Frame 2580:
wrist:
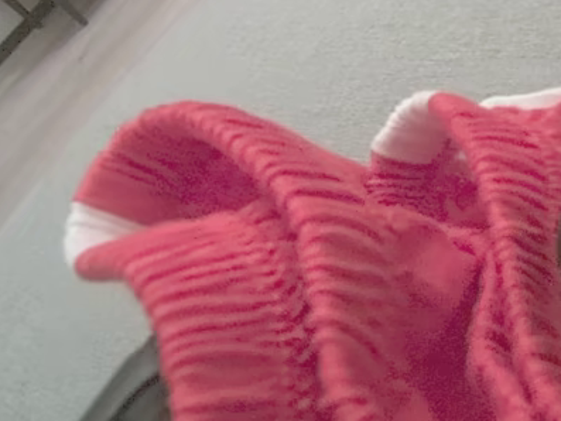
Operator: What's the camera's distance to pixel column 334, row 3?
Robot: approx. 44.3 cm
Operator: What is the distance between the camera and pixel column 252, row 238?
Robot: approx. 8.8 cm
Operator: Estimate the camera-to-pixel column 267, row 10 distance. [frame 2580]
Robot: approx. 50.0 cm
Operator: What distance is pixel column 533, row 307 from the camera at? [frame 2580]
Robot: approx. 8.6 cm
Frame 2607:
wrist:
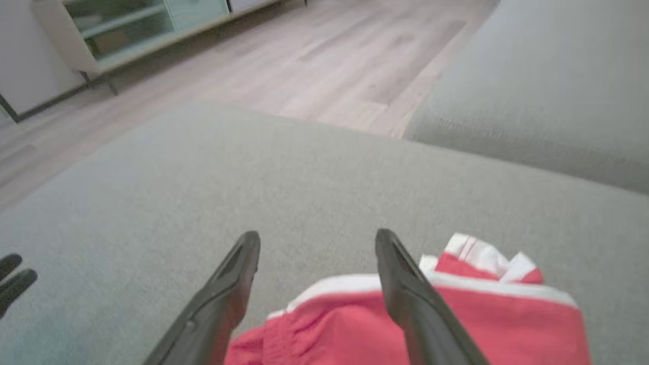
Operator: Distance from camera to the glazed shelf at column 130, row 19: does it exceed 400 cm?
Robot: no
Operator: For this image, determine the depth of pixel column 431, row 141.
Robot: approx. 51.2 cm
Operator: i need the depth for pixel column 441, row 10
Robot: approx. 229.0 cm
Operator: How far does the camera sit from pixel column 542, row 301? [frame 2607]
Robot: approx. 16.5 cm
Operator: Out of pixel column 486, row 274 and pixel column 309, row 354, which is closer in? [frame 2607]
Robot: pixel column 309, row 354
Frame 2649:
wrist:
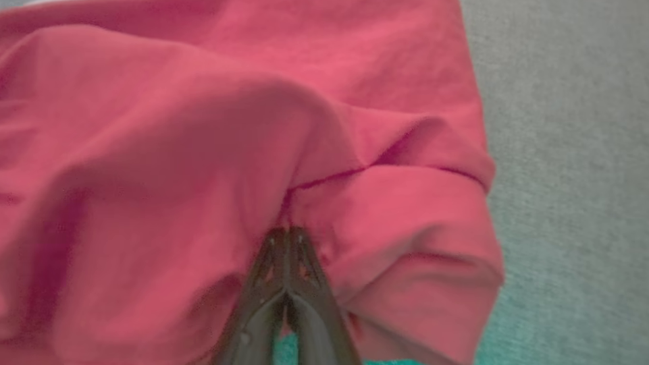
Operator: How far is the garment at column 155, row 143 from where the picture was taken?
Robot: approx. 7.5 cm
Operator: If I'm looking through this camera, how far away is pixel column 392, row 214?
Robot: approx. 8.8 cm
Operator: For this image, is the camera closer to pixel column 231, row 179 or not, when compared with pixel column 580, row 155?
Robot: yes
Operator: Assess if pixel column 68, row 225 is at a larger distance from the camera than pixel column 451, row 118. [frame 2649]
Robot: no
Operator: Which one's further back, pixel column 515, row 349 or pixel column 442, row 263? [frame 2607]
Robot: pixel column 442, row 263
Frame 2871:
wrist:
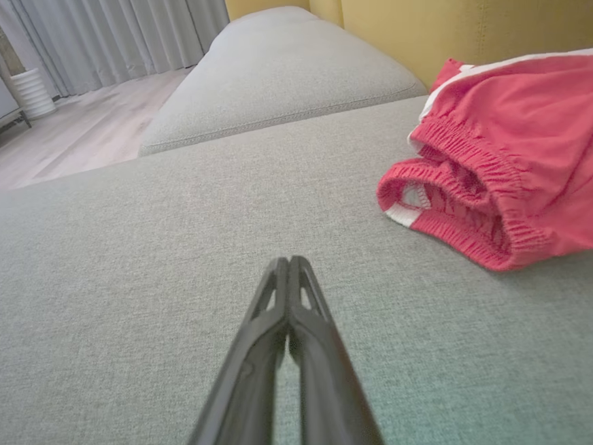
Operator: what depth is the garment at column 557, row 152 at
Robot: approx. 16.8 cm
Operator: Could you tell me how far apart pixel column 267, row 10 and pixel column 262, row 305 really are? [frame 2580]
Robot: approx. 44.6 cm
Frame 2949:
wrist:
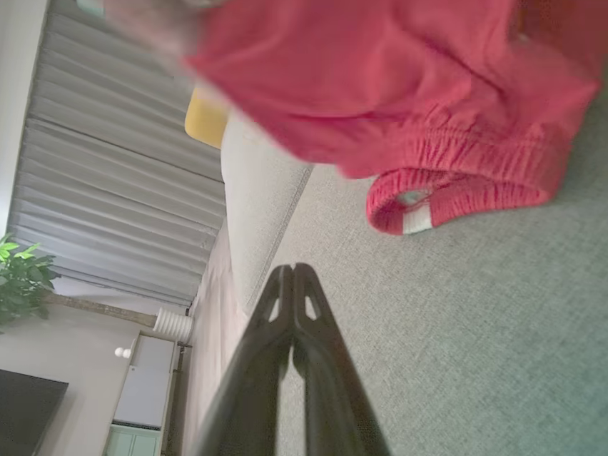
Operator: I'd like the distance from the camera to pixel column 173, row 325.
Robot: approx. 336.9 cm
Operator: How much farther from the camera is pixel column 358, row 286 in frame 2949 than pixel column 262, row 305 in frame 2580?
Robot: 14.7 cm
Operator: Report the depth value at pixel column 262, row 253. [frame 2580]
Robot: approx. 8.6 cm
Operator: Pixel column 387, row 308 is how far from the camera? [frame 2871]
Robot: approx. 17.1 cm
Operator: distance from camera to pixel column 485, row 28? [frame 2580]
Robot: approx. 32.4 cm
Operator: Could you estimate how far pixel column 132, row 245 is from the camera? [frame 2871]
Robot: approx. 24.3 cm
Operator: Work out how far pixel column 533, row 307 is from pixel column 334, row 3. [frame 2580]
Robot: approx. 38.5 cm
